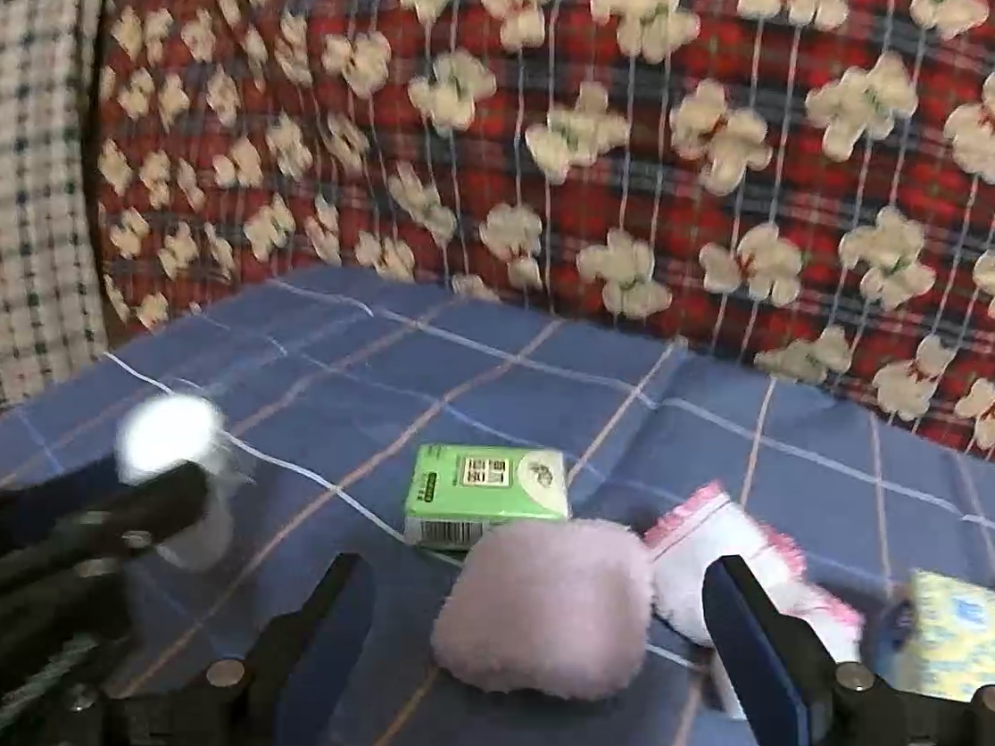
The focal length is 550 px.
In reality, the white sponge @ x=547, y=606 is 6.8cm wide.
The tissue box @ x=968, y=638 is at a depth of 13.6cm.
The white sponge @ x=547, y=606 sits 16.4cm from the camera.
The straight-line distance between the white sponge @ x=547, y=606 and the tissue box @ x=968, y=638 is 15.2cm.
